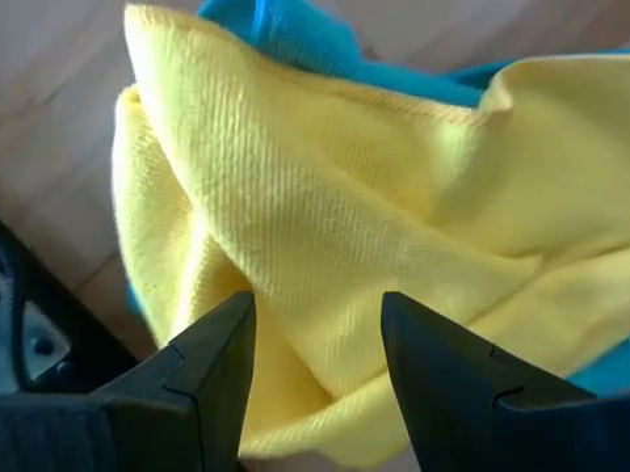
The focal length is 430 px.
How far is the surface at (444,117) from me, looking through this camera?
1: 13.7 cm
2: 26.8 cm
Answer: 1
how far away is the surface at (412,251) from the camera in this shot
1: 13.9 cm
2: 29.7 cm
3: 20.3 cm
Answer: 1
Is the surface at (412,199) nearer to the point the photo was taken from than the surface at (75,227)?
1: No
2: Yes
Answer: 2
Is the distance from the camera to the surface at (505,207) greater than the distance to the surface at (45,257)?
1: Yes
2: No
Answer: 2
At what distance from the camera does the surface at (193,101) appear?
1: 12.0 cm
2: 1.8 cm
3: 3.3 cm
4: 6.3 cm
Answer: 1
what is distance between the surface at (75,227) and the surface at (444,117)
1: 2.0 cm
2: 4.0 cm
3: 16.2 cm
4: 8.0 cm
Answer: 3
